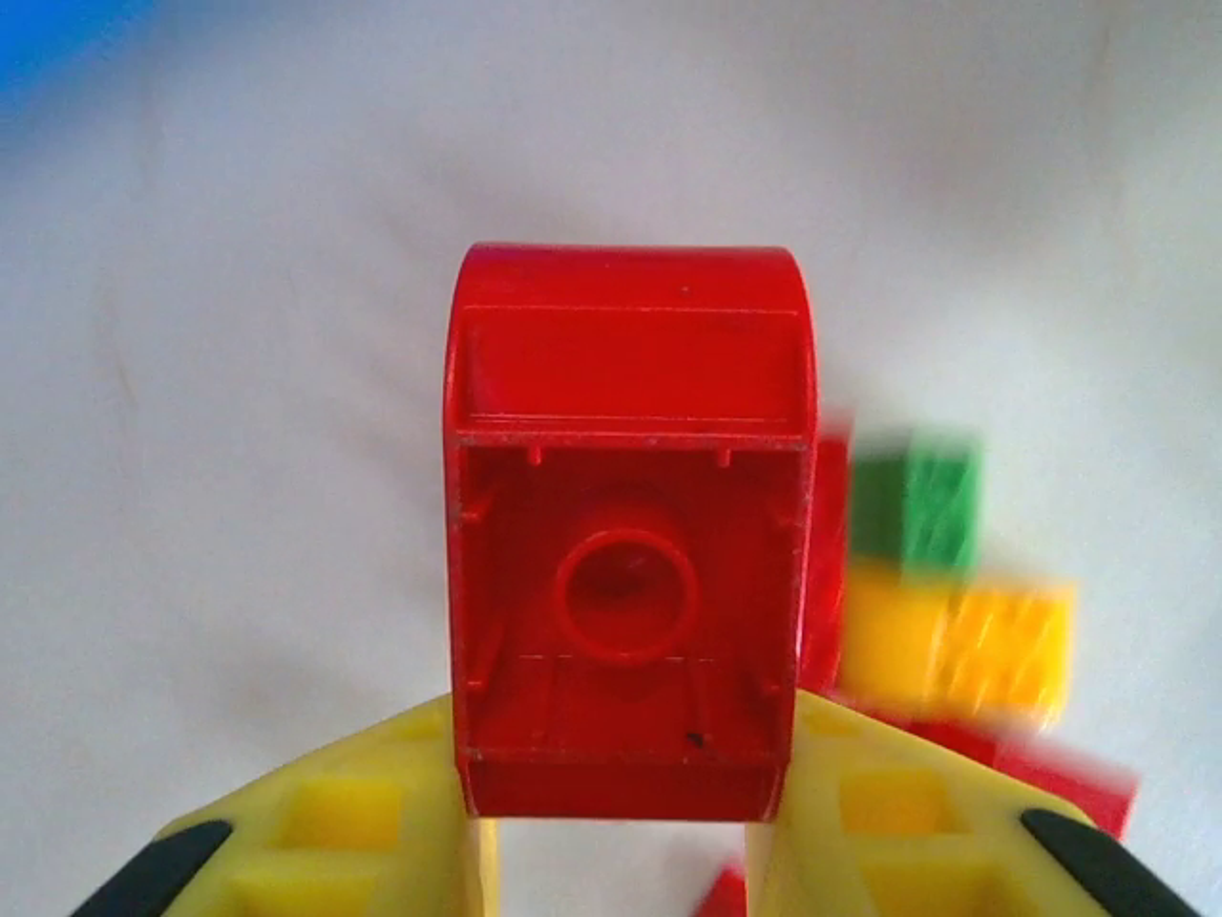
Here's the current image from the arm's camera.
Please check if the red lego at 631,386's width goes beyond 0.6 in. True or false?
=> true
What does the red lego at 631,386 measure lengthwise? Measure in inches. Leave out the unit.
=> 2.2
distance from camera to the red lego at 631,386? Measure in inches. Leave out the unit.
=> 2.7
